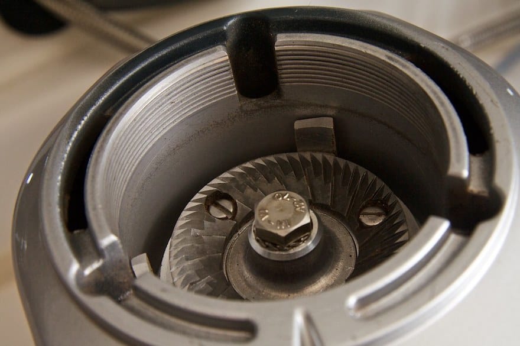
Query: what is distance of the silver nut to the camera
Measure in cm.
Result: Roughly 22 centimeters.
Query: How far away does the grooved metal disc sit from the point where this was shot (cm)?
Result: Close to 25 centimeters.
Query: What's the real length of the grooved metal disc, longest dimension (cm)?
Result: I'd put the grooved metal disc at 6 centimeters.
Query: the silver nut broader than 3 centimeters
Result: no
